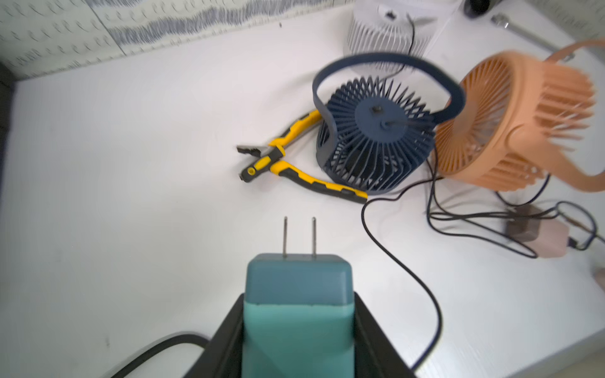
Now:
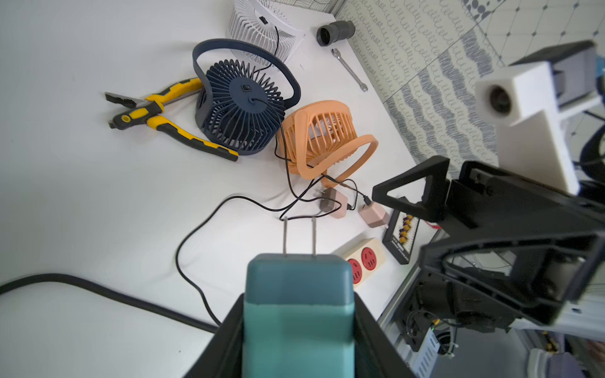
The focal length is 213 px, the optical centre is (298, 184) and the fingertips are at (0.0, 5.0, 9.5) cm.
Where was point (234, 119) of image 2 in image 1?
[362, 152]
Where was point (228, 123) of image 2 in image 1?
[355, 158]
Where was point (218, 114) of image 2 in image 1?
[343, 150]
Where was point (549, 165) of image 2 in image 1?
out of view
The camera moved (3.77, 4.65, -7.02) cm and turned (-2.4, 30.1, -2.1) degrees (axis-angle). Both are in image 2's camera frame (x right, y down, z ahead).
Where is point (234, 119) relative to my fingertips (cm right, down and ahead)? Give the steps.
Same point in image 1: (362, 152)
Lens distortion: small, but non-square pixels can throw off triangulation
Depth by eye ≈ 30.5 cm
Right of the camera ≈ -9.2 cm
Down from the camera ≈ -8.7 cm
Offset = (right, down, depth) − fingertips = (-9.2, -8.7, 30.5) − (0.0, 5.0, 9.5) = (-9.2, -13.7, 21.0) cm
Would the fingertips close on that exact spot? no
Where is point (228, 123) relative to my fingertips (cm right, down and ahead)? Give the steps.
Same point in image 1: (355, 158)
Lens distortion: small, but non-square pixels can throw off triangulation
Depth by eye ≈ 29.0 cm
Right of the camera ≈ -9.5 cm
Down from the camera ≈ -7.8 cm
Offset = (right, down, depth) − fingertips = (-9.5, -7.8, 29.0) − (0.0, 5.0, 9.5) = (-9.5, -12.8, 19.5) cm
Would the fingertips close on that exact spot? no
